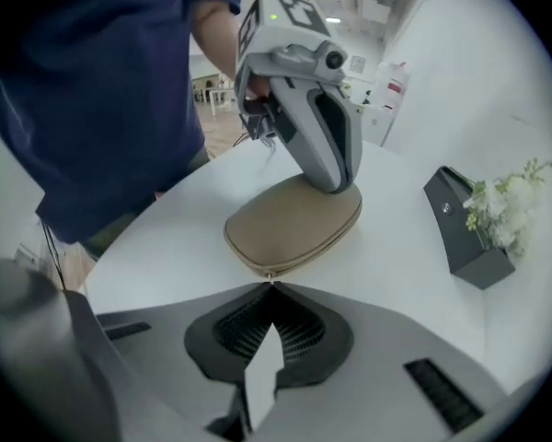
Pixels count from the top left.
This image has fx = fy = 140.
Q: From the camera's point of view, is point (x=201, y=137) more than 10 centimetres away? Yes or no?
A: yes
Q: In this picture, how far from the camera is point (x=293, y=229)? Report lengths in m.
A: approx. 0.108 metres
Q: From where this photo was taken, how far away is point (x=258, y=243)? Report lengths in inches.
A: approx. 4.3 inches
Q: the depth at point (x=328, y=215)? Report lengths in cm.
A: approx. 11.0 centimetres
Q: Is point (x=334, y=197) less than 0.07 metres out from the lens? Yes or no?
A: no
